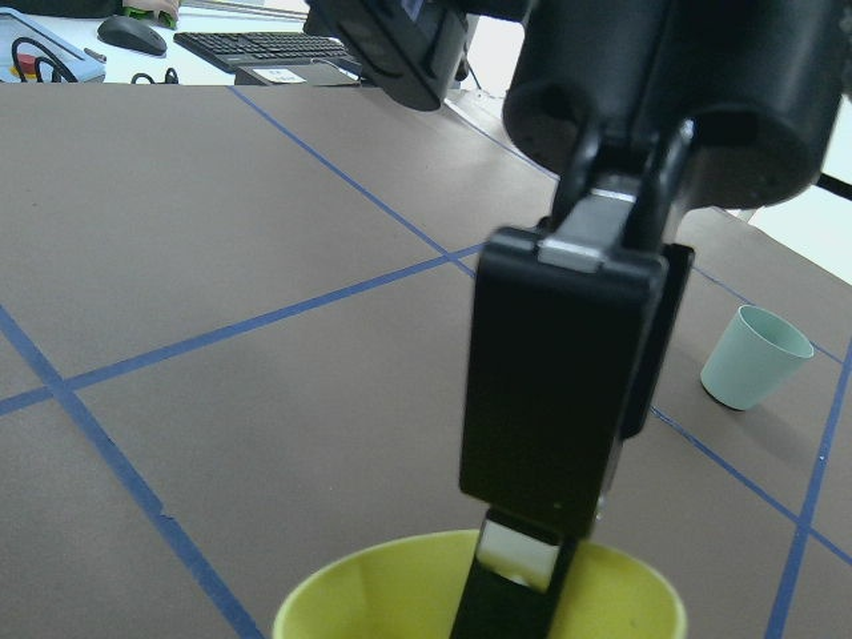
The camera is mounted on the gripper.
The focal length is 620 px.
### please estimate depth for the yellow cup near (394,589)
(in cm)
16.0 centimeters or so.

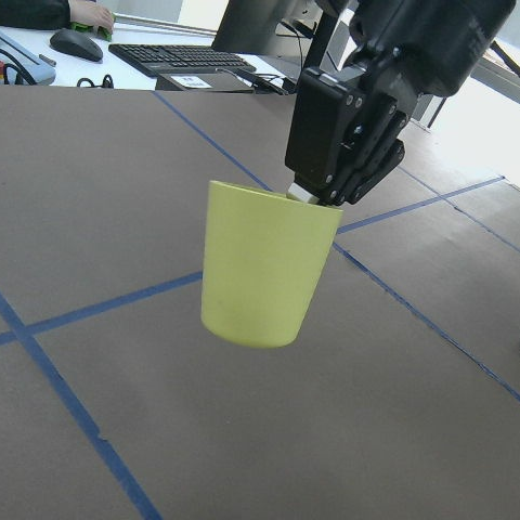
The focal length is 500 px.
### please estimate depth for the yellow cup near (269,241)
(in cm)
28.1 centimeters or so.

